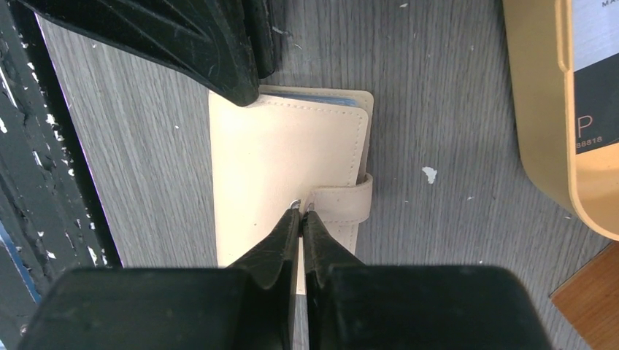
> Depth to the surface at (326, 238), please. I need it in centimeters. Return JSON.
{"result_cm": 10.4}
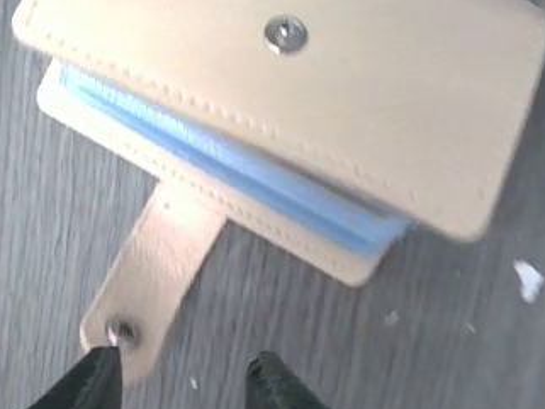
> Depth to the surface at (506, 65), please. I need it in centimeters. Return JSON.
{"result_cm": 16.4}
